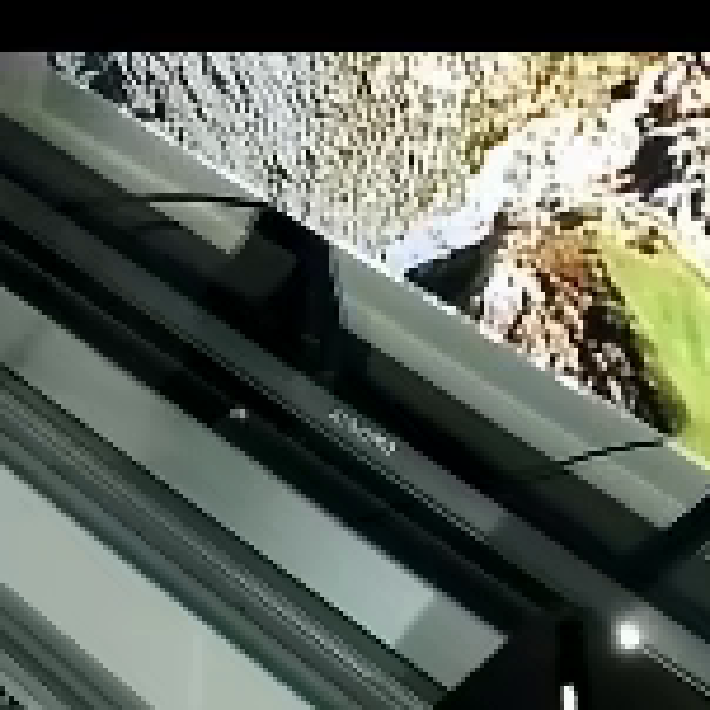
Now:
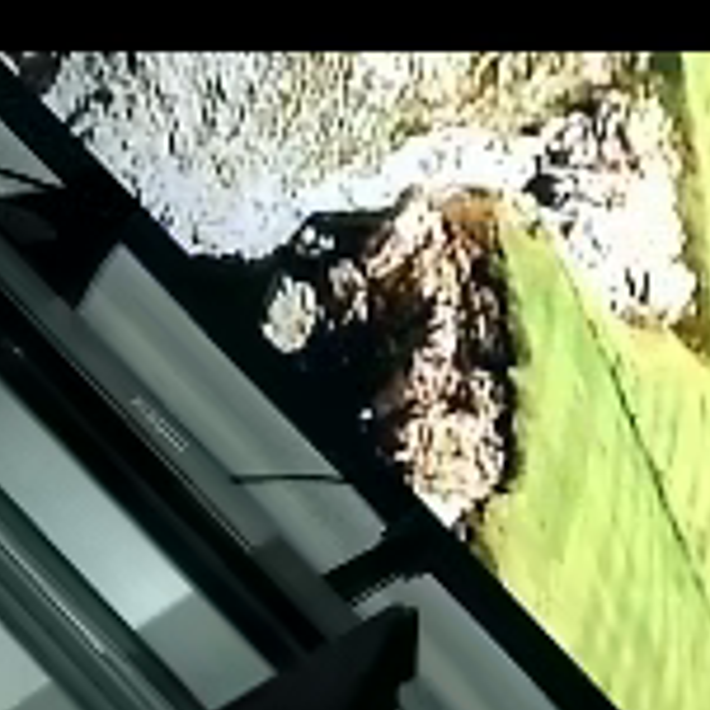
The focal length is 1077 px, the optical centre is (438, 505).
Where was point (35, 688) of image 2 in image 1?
out of view
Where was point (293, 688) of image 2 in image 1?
on the gripper
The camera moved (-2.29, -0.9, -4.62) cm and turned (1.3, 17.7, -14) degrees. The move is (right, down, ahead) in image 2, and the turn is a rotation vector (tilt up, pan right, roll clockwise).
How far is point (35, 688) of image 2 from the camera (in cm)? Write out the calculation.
Match in image 1: out of view, so can't triangulate
Depth ≈ 33.4 cm
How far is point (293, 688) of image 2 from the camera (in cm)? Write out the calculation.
Match in image 1: it moves with the camera, so can't triangulate
Depth ≈ 13.3 cm
